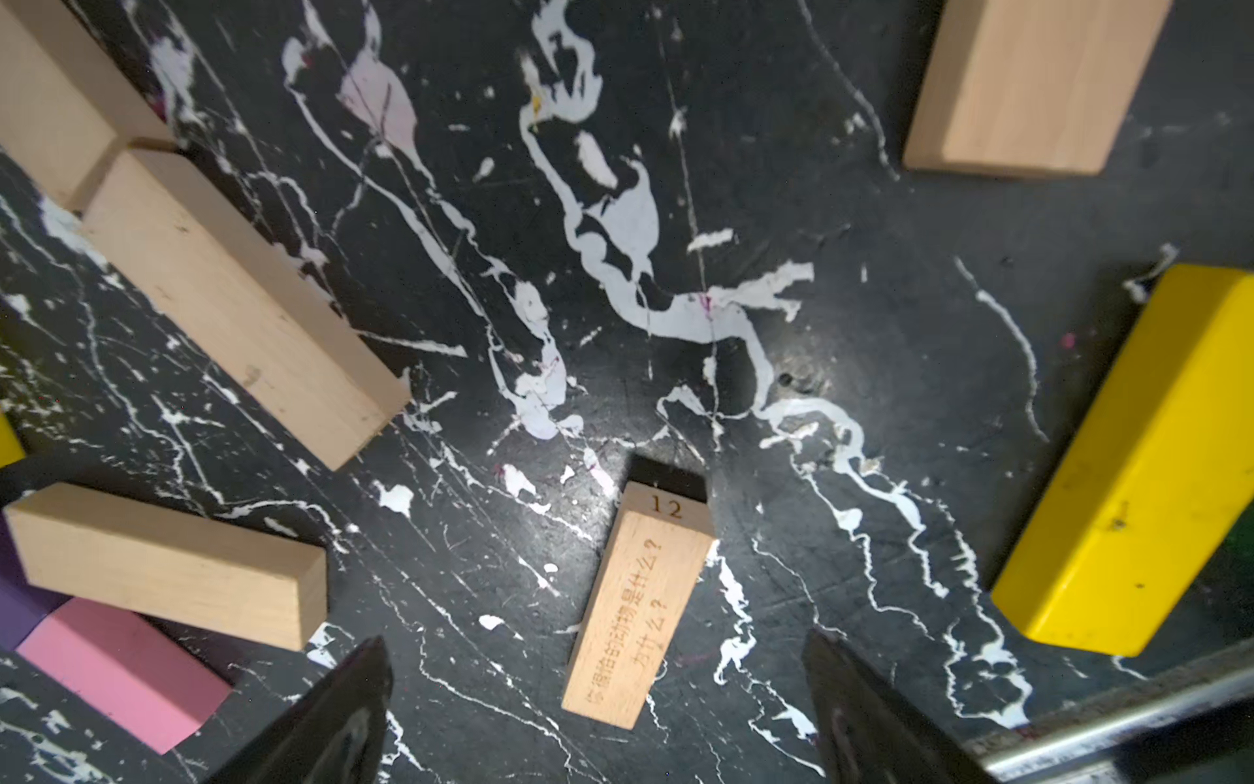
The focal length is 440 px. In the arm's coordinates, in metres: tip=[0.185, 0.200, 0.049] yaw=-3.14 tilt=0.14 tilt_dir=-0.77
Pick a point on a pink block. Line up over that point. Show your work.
Pink block: at (93, 643)
Spot straight below the gripper: (621, 559)
Gap right in the image ≈ -0.184 m
Gap up in the image ≈ -0.049 m
Image right, in the arm's axes = (cos(yaw), sin(yaw)) = (cos(-3.14), sin(-3.14)) = (-1.000, -0.002)
Image up, in the arm's axes = (-sin(yaw), cos(yaw)) = (0.002, -1.000)
Move = gap right × image right + gap up × image up = -0.184 × (-1.000, -0.002) + (-0.049) × (0.002, -1.000) = (0.184, 0.049) m
Target = tip + move = (0.185, 0.200) + (0.184, 0.049) = (0.369, 0.249) m
Length of the move = √(0.184² + 0.049²) = 0.190 m
Lined up to begin with (within 0.02 m)? 0.190 ≥ 0.02, so no
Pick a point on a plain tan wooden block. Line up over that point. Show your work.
Plain tan wooden block: at (115, 551)
Spot straight below the gripper: (621, 559)
Gap right in the image ≈ -0.159 m
Gap up in the image ≈ -0.010 m
Image right, in the arm's axes = (cos(yaw), sin(yaw)) = (cos(-3.14), sin(-3.14)) = (-1.000, -0.002)
Image up, in the arm's axes = (-sin(yaw), cos(yaw)) = (0.002, -1.000)
Move = gap right × image right + gap up × image up = -0.159 × (-1.000, -0.002) + (-0.010) × (0.002, -1.000) = (0.159, 0.010) m
Target = tip + move = (0.185, 0.200) + (0.159, 0.010) = (0.344, 0.210) m
Length of the move = √(0.159² + 0.010²) = 0.159 m
Lined up to begin with (within 0.02 m)? 0.159 ≥ 0.02, so no
